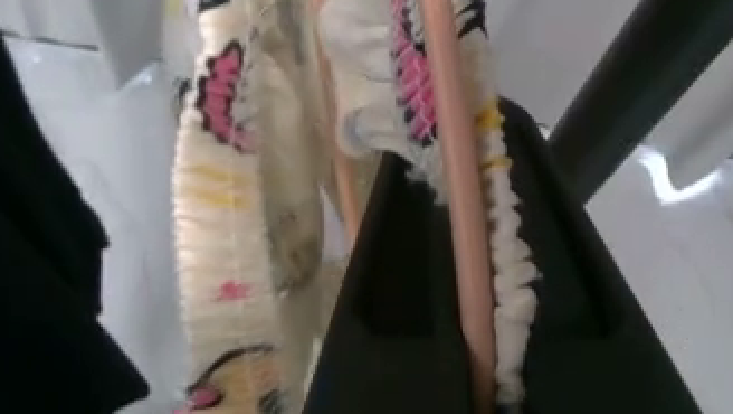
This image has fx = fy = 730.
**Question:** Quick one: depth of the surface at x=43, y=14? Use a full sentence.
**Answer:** The depth at the surface at x=43, y=14 is 47.1 in.

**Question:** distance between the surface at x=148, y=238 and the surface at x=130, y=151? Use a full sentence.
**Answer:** The surface at x=148, y=238 and the surface at x=130, y=151 are 6.3 in apart.

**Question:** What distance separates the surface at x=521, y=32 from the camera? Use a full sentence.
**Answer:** The estimated depth of the surface at x=521, y=32 from the camera is 42.1 in.

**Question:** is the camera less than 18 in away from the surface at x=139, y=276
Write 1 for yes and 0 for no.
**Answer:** 0

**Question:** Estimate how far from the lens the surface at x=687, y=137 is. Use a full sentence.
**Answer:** The camera's distance to the surface at x=687, y=137 comes out to 49.7 in.

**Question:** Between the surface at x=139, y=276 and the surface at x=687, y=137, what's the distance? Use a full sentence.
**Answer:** A string stretched from the surface at x=139, y=276 to the surface at x=687, y=137 would measure 37.6 in.

